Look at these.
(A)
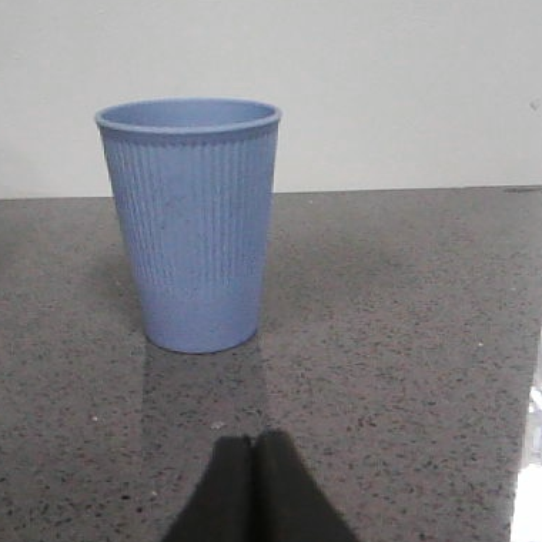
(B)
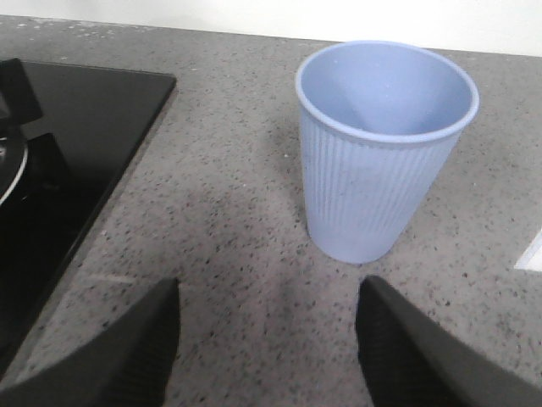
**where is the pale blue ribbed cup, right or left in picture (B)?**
right

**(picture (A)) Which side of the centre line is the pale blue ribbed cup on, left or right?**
left

